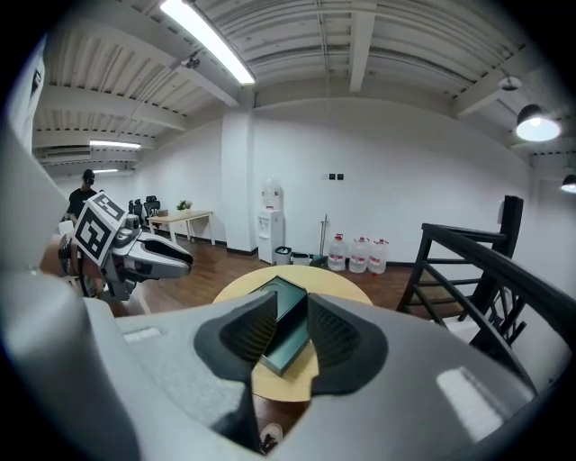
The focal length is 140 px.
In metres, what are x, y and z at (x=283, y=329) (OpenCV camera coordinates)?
(-0.032, 0.272, 0.319)

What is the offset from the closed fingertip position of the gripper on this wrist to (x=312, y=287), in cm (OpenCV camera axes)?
(8.5, 19.6, 44.2)

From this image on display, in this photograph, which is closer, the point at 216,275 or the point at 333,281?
the point at 333,281

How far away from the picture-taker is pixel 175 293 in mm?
1143

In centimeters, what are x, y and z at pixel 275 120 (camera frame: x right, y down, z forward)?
(-27.6, -160.7, 165.6)

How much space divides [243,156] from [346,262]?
2195 mm

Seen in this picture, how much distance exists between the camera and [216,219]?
2391mm

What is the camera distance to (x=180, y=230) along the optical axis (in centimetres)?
283.1

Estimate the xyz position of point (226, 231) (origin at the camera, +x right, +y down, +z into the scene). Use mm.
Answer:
(-1154, 39, 2136)

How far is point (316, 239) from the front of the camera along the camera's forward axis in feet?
6.598

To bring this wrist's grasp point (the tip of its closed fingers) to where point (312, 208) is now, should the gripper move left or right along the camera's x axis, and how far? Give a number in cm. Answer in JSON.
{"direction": "right", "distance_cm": 26.7}

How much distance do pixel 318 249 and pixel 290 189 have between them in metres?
1.002

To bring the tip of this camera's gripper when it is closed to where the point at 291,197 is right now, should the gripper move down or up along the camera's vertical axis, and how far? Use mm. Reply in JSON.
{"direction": "up", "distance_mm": 520}

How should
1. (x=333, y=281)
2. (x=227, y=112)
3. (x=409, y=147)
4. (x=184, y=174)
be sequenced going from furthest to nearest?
(x=184, y=174), (x=227, y=112), (x=409, y=147), (x=333, y=281)

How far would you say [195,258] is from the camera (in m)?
1.930

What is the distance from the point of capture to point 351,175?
5.453 ft

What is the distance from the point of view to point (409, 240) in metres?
1.648

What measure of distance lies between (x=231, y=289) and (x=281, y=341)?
31.4 centimetres

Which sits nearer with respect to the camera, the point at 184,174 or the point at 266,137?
the point at 266,137

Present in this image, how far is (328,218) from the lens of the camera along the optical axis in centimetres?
188.4

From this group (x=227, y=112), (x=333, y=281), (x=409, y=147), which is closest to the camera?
(x=333, y=281)

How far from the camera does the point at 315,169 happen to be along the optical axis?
1.753m

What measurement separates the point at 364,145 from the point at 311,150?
0.710 metres

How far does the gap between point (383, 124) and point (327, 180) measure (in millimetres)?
1135

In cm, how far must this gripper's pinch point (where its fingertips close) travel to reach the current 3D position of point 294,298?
31.9

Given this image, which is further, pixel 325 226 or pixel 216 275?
pixel 325 226

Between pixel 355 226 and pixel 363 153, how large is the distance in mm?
1005
